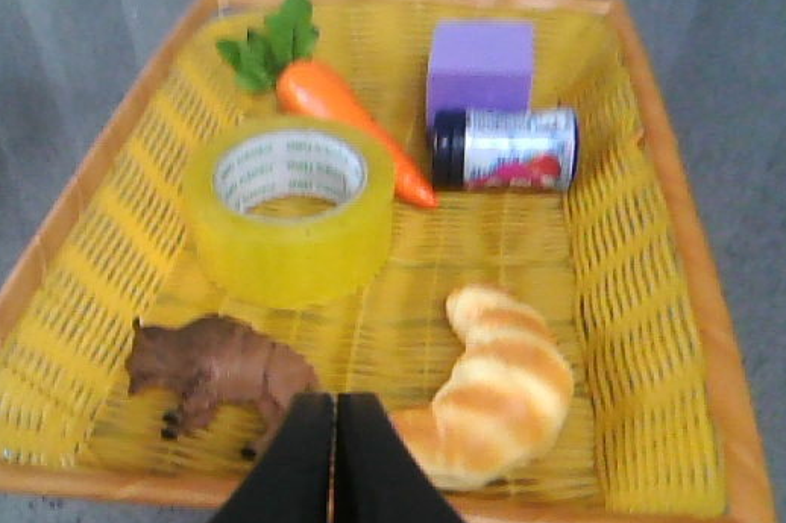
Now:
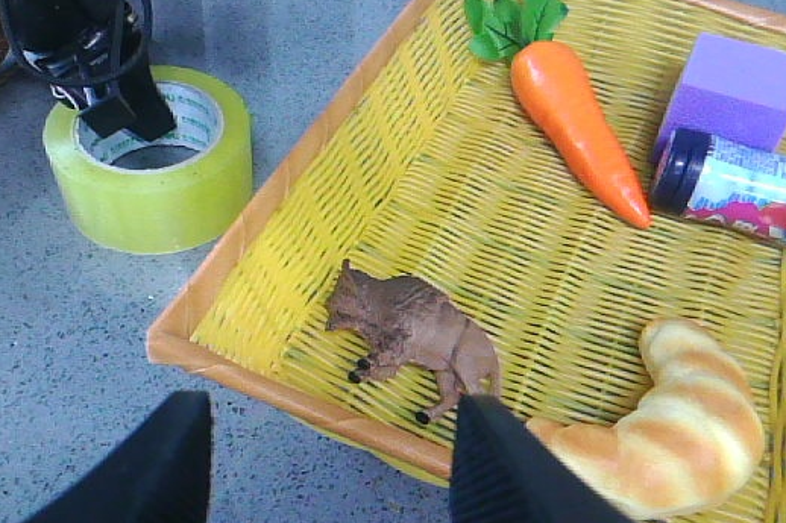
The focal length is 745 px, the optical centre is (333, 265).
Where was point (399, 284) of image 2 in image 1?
[194, 328]
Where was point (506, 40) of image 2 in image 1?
[267, 70]
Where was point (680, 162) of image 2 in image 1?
[444, 142]
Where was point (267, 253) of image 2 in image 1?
[39, 336]
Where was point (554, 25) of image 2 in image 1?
[309, 47]
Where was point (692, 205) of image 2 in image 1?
[468, 176]
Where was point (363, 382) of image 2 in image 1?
[180, 436]
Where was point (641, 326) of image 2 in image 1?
[445, 299]
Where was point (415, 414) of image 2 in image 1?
[240, 452]
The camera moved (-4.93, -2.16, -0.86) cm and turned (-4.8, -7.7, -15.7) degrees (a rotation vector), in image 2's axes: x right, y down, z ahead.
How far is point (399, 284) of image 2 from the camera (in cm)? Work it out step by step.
In image 1: (194, 328)
Lens distortion: small
With the camera's turn undone = (194, 328) rotated by (4.8, 7.7, 15.7) degrees = (292, 240)
Shift in x = 292 - 399 = -107 px
Pixels from centre = 292 - 333 = -41 px
Depth = (focal length · move right - pixels from centre · move ahead) / shift = (745 · (-4.93) - (-41) · (-0.86)) / (-107) = (-3672.85 - 35.26) / (-107) = -3708.11 / (-107) = 34.7 cm
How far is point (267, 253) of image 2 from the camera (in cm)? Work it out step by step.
In image 1: (39, 336)
Lens distortion: small
With the camera's turn undone = (39, 336) rotated by (4.8, 7.7, 15.7) degrees = (149, 207)
Shift in x = 149 - 267 = -118 px
Pixels from centre = 149 - 333 = -184 px
Depth = (focal length · move right - pixels from centre · move ahead) / shift = (745 · (-4.93) - (-184) · (-0.86)) / (-118) = (-3672.85 - 158.24) / (-118) = -3831.09 / (-118) = 32.5 cm
